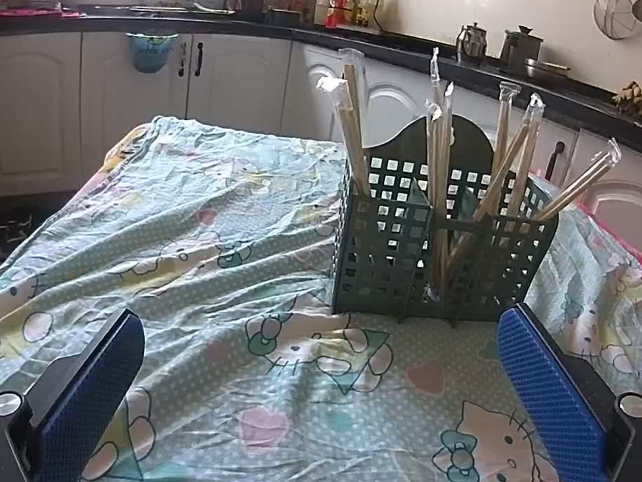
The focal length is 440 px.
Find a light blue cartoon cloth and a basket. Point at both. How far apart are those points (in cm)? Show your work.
Light blue cartoon cloth: pixel (297, 469), depth ~ 20.8 cm
Basket: pixel (383, 236), depth ~ 32.3 cm
Offset in the image plane ~ 13.6 cm
Depth offset = 32.3 - 20.8 = 11.5 cm
Total distance = sqrt(offset in the image plane**2 + depth offset**2) = sqrt(13.6**2 + 11.5**2) = 17.8 cm
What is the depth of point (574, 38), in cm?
120.8
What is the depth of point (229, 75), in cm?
160.2
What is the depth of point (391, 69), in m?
1.231
